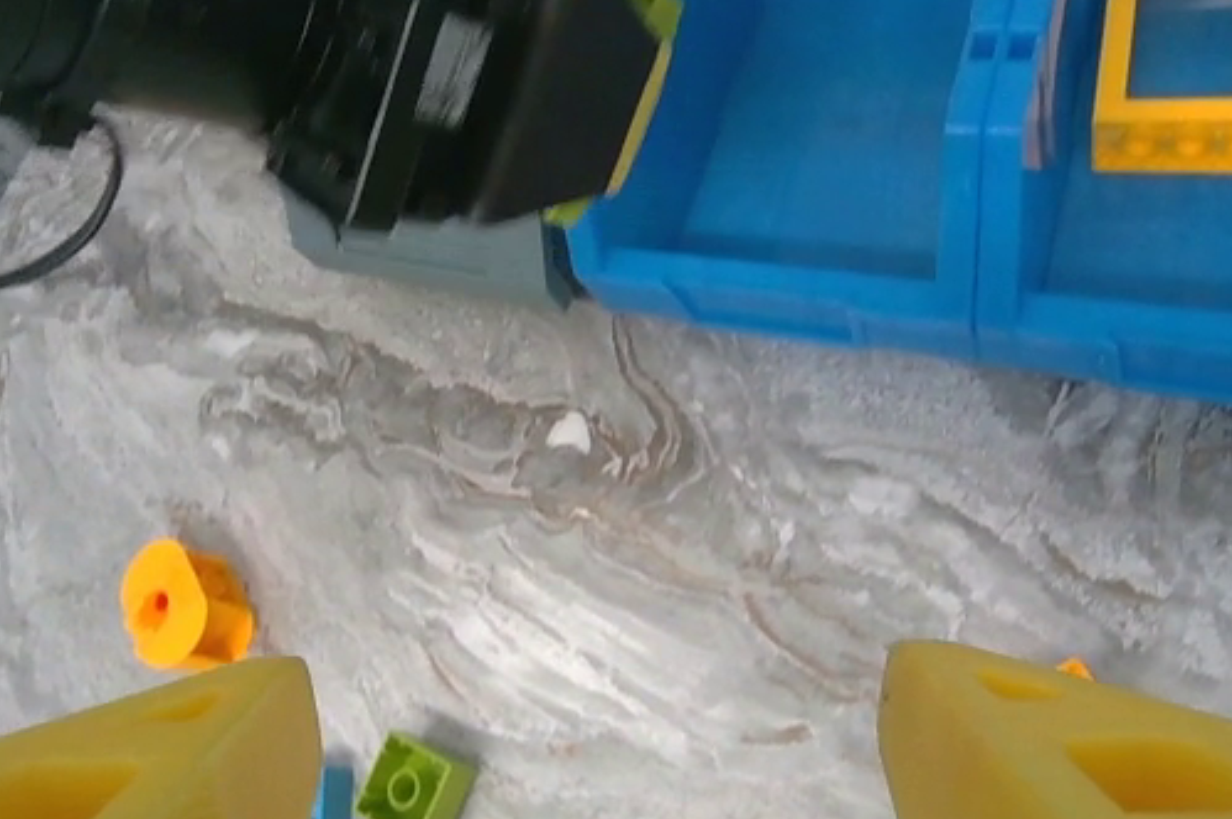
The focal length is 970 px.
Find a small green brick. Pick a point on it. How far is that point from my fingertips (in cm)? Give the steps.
Where the fingertips would meet: pixel (597, 694), depth: about 9.3 cm
Small green brick: pixel (416, 790), depth: about 35.0 cm
Forward = object depth - fingertip depth = 35.0 - 9.3 = 25.7 cm
Right of the fingertips: about -6.3 cm
Down from the fingertips: about 13.3 cm
Straight-line distance = sqrt(forward^2 + right^2 + down^2) = sqrt(25.7^2 + (-6.3)^2 + 13.3^2) = 29.6 cm
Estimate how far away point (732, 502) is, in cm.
37.5
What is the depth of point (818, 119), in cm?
43.6
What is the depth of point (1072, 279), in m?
0.356
